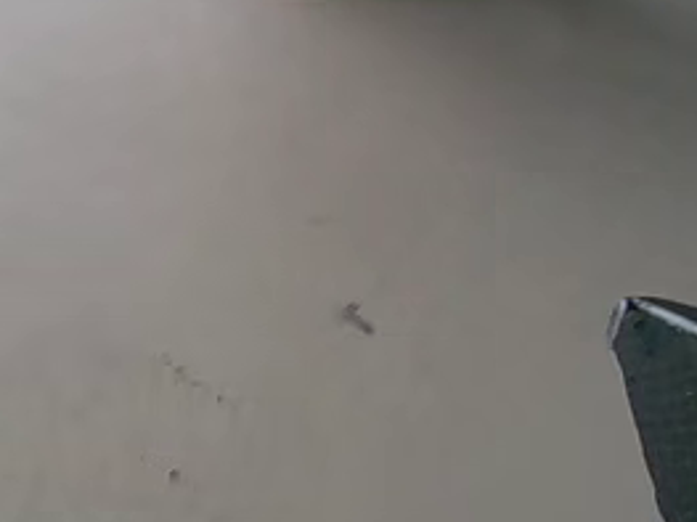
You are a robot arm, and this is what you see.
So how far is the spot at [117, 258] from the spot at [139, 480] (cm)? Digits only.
5.4

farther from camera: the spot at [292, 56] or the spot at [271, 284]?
spot at [292, 56]

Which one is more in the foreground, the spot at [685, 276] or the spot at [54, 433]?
spot at [54, 433]

